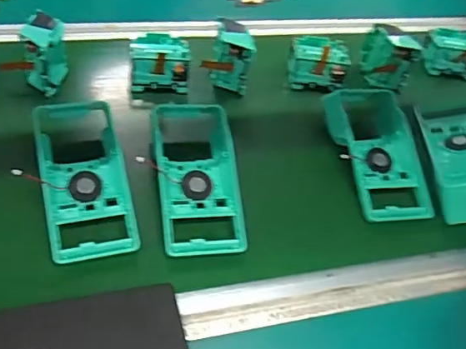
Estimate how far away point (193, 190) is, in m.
0.51
